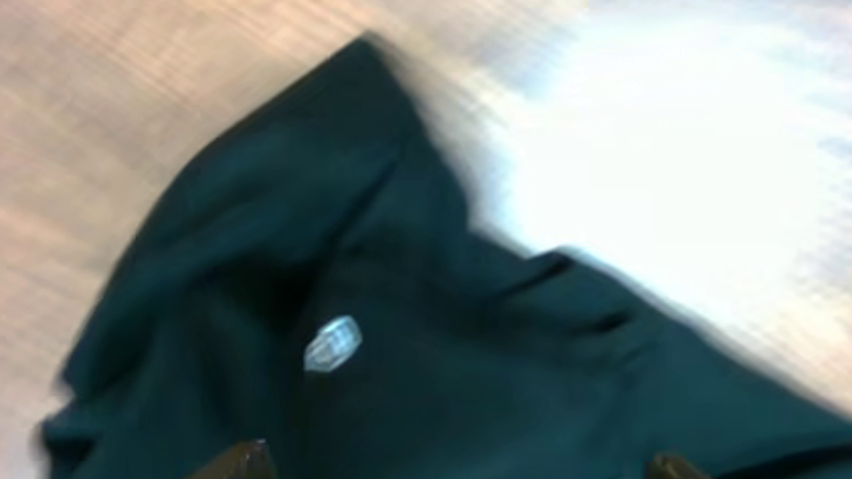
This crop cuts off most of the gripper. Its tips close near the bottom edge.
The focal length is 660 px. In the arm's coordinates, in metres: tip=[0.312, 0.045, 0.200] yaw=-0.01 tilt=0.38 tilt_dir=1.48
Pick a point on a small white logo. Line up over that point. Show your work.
Small white logo: pixel (334, 342)
Spot straight below the gripper: (445, 282)
Offset right in the image ≈ -0.049 m
Offset up in the image ≈ -0.025 m
Image right, in the arm's axes = (cos(yaw), sin(yaw)) = (cos(-0.01), sin(-0.01)) = (1.000, -0.010)
Image up, in the arm's axes = (-sin(yaw), cos(yaw)) = (0.010, 1.000)
Move = offset right · image right + offset up · image up = -0.049 · (1.000, -0.010) + (-0.025) · (0.010, 1.000) = (-0.049, -0.025) m
Goal = tip + move = (0.312, 0.045) + (-0.049, -0.025) = (0.263, 0.020) m
Length of the move = √((-0.049)² + (-0.025)²) = 0.055 m
Lined up to begin with (within 0.02 m)? 0.055 ≥ 0.02, so no
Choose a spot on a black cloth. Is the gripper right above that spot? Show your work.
Black cloth: pixel (462, 451)
Spot straight below the gripper: (445, 282)
Offset right in the image ≈ 0.008 m
Offset up in the image ≈ -0.075 m
Image right, in the arm's axes = (cos(yaw), sin(yaw)) = (cos(-0.01), sin(-0.01)) = (1.000, -0.010)
Image up, in the arm's axes = (-sin(yaw), cos(yaw)) = (0.010, 1.000)
Move = offset right · image right + offset up · image up = 0.008 · (1.000, -0.010) + (-0.075) · (0.010, 1.000) = (0.007, -0.075) m
Goal = tip + move = (0.312, 0.045) + (0.007, -0.075) = (0.319, -0.030) m
Length of the move = √(0.007² + (-0.075)²) = 0.075 m
Lined up (within 0.02 m)? 0.075 ≥ 0.02, so no
